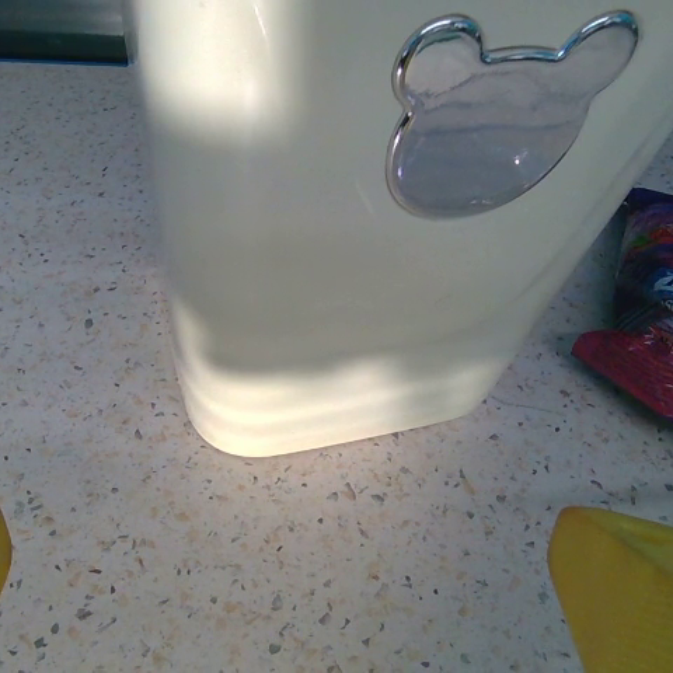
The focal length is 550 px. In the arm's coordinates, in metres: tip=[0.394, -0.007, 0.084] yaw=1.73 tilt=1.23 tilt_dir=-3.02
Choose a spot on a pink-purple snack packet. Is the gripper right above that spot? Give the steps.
Pink-purple snack packet: at (661, 328)
Going straight down, the gripper lands at: (255, 650)
Offset right in the picture ~ 0.138 m
Offset up in the picture ~ 0.094 m
Picture right, in the arm's axes = (cos(yaw), sin(yaw)) = (cos(1.73), sin(1.73)) = (-0.159, 0.987)
Picture up, in the arm's axes = (-sin(yaw), cos(yaw)) = (-0.987, -0.159)
Move = offset right * picture right + offset up * picture up = 0.138 * (-0.159, 0.987) + 0.094 * (-0.987, -0.159) = (-0.115, 0.121) m
New position = tip + move = (0.394, -0.007) + (-0.115, 0.121) = (0.279, 0.114) m
Length of the move = sqrt((-0.115)**2 + 0.121**2) = 0.167 m
Lined up (within 0.02 m)? 0.167 >= 0.02, so no
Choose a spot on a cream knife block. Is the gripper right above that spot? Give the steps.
Cream knife block: at (382, 211)
Going straight down, the gripper lands at: (255, 650)
Offset right in the picture ~ 0.019 m
Offset up in the picture ~ 0.058 m
Picture right, in the arm's axes = (cos(yaw), sin(yaw)) = (cos(1.73), sin(1.73)) = (-0.159, 0.987)
Picture up, in the arm's axes = (-sin(yaw), cos(yaw)) = (-0.987, -0.159)
Move = offset right * picture right + offset up * picture up = 0.019 * (-0.159, 0.987) + 0.058 * (-0.987, -0.159) = (-0.060, 0.010) m
New position = tip + move = (0.394, -0.007) + (-0.060, 0.010) = (0.334, 0.003) m
Length of the move = sqrt((-0.060)**2 + 0.010**2) = 0.061 m
Lined up (within 0.02 m)? 0.061 >= 0.02, so no
